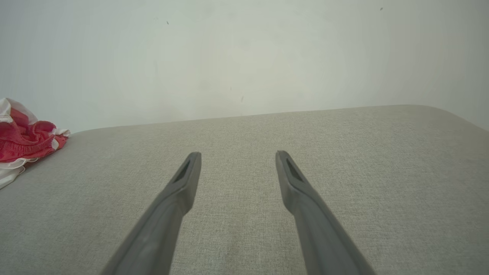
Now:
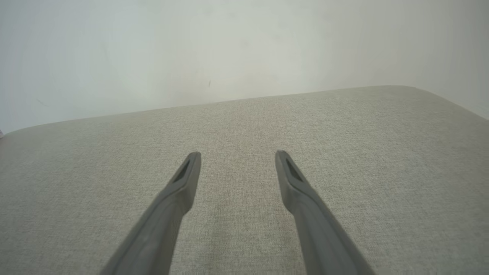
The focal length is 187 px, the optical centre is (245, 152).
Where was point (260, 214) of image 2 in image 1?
hidden
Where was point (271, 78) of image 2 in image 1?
[298, 95]
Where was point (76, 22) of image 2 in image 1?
[137, 45]
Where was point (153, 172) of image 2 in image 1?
[211, 167]
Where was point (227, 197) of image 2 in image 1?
[271, 187]
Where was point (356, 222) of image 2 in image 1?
[372, 209]
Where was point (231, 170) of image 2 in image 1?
[272, 168]
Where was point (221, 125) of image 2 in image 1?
[259, 134]
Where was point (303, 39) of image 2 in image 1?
[329, 62]
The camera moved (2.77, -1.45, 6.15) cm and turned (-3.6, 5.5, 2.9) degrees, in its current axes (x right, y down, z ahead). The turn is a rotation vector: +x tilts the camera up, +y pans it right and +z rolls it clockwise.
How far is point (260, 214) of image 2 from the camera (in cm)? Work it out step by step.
In image 1: hidden, so can't triangulate
Depth by eye ≈ 15.9 cm
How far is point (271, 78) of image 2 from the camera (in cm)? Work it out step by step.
In image 1: (298, 95)
Lens distortion: small
With the camera's turn undone = (298, 95) rotated by (3.6, -5.5, -2.9) degrees = (277, 81)
Parallax in x = 277 − 271 = 6 px, too small to triangulate
Depth by eye ≈ 51.9 cm
